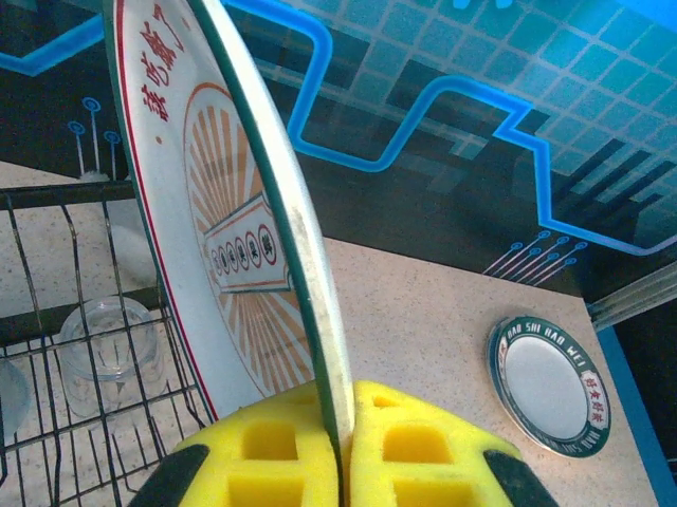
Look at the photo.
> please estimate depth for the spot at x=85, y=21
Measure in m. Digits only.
0.362
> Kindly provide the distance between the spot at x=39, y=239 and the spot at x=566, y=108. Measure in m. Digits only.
0.596
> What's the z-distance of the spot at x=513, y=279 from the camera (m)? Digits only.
0.713
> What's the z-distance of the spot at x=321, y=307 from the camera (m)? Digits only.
0.067
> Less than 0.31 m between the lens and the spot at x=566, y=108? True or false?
false
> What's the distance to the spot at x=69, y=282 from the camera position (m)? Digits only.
0.448
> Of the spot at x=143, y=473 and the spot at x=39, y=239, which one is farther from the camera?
spot at x=39, y=239
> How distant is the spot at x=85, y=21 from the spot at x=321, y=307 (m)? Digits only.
0.427
